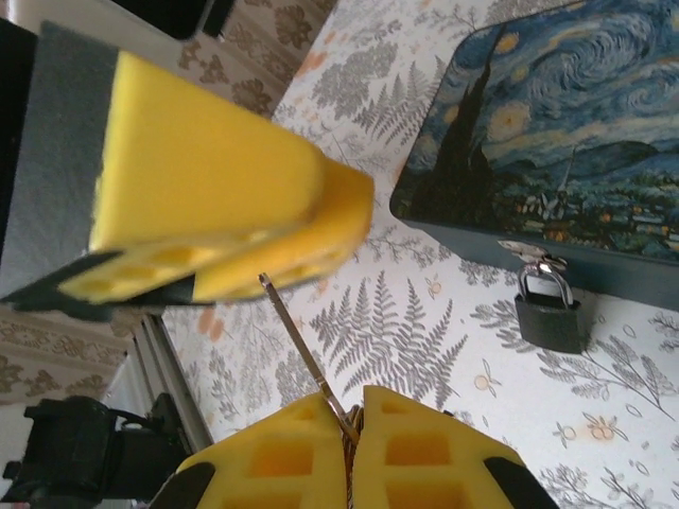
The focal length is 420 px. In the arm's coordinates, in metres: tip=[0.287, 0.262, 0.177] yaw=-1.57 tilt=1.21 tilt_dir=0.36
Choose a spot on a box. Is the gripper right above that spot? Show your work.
Box: pixel (562, 138)
Going straight down, the gripper lands at: (591, 478)
Error right in the image ≈ 0.056 m, ignoring height (the point only appears left of the landing spot because of the viewpoint)
Error up in the image ≈ 0.120 m
Image right, in the arm's axes = (cos(yaw), sin(yaw)) = (cos(-1.57), sin(-1.57)) = (0.001, -1.000)
Image up, in the arm's axes = (-sin(yaw), cos(yaw)) = (1.000, 0.001)
Move = error right × image right + error up × image up = 0.056 × (0.001, -1.000) + 0.120 × (1.000, 0.001) = (0.120, -0.056) m
Target = tip + move = (0.287, 0.262) + (0.120, -0.056) = (0.407, 0.206) m
Length of the move = √(0.120² + (-0.056)²) = 0.132 m
Lined up (within 0.02 m)? 0.132 ≥ 0.02, so no
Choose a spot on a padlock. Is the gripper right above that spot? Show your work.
Padlock: pixel (549, 308)
Going straight down, the gripper lands at: (591, 478)
Error right in the image ≈ 0.015 m, ignoring height (the point only appears left of the landing spot because of the viewpoint)
Error up in the image ≈ 0.071 m
Image right, in the arm's axes = (cos(yaw), sin(yaw)) = (cos(-1.57), sin(-1.57)) = (0.001, -1.000)
Image up, in the arm's axes = (-sin(yaw), cos(yaw)) = (1.000, 0.001)
Move = error right × image right + error up × image up = 0.015 × (0.001, -1.000) + 0.071 × (1.000, 0.001) = (0.071, -0.015) m
Target = tip + move = (0.287, 0.262) + (0.071, -0.015) = (0.358, 0.247) m
Length of the move = √(0.071² + (-0.015)²) = 0.073 m
Lined up (within 0.02 m)? 0.073 ≥ 0.02, so no
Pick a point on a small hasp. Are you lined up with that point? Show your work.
Small hasp: pixel (522, 250)
Going straight down, the gripper lands at: (591, 478)
Error right in the image ≈ 0.020 m, ignoring height (the point only appears left of the landing spot because of the viewpoint)
Error up in the image ≈ 0.087 m
Image right, in the arm's axes = (cos(yaw), sin(yaw)) = (cos(-1.57), sin(-1.57)) = (0.001, -1.000)
Image up, in the arm's axes = (-sin(yaw), cos(yaw)) = (1.000, 0.001)
Move = error right × image right + error up × image up = 0.020 × (0.001, -1.000) + 0.087 × (1.000, 0.001) = (0.087, -0.020) m
Target = tip + move = (0.287, 0.262) + (0.087, -0.020) = (0.374, 0.242) m
Length of the move = √(0.087² + (-0.020)²) = 0.089 m
Lined up (within 0.02 m)? 0.089 ≥ 0.02, so no
